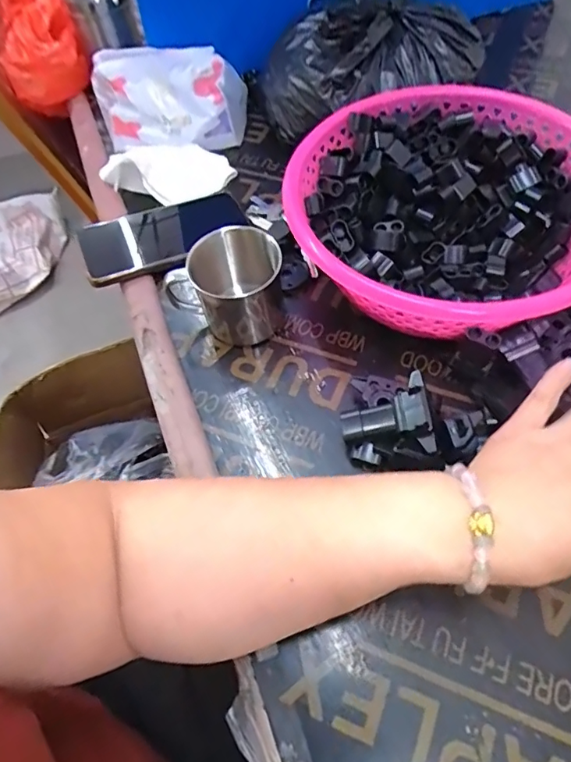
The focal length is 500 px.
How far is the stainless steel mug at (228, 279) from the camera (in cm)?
42.4
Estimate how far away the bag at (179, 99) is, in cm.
56.2
